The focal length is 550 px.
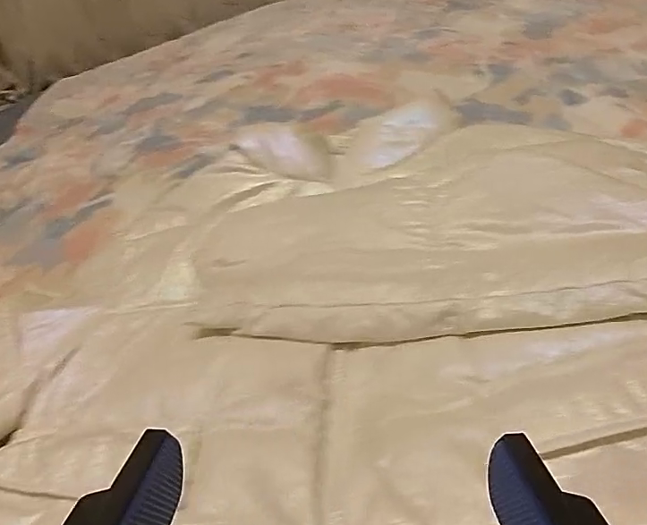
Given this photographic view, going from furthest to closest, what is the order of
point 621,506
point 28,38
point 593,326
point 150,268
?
1. point 28,38
2. point 150,268
3. point 593,326
4. point 621,506

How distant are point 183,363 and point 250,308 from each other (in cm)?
7.9

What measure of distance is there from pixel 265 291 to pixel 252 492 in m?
0.195

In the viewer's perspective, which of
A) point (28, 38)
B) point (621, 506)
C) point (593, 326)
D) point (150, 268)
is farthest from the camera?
point (28, 38)

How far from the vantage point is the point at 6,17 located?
1.525m

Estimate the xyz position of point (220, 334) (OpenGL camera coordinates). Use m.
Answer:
(-0.096, -0.066, -0.504)

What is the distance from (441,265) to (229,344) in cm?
20.2

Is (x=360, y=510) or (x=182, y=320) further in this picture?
(x=182, y=320)

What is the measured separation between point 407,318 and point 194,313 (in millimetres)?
205

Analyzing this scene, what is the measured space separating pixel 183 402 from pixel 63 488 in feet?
0.440

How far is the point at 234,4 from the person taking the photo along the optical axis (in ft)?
5.041

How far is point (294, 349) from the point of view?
466 millimetres

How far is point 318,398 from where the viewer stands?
0.420m

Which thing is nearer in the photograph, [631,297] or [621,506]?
[621,506]

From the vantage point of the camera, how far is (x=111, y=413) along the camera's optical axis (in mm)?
459

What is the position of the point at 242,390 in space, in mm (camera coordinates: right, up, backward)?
(-67, -105, -444)

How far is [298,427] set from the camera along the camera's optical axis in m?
0.405

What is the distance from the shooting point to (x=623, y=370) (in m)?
0.362

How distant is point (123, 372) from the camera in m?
0.494

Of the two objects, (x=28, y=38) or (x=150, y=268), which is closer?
(x=150, y=268)

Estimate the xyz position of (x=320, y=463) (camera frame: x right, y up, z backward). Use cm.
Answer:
(-0.2, -14.4, -37.7)

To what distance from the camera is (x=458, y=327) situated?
0.435m

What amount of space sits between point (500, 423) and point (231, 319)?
25.8 cm
